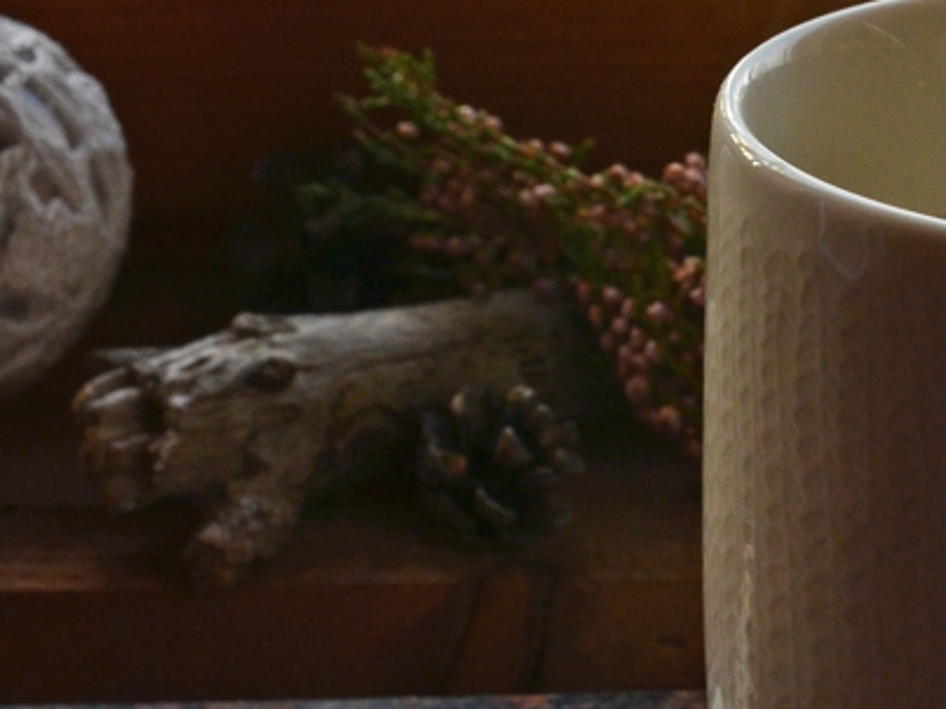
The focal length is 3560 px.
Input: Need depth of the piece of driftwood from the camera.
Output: About 47.5 cm.
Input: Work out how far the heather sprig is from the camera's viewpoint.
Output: About 51.6 cm.
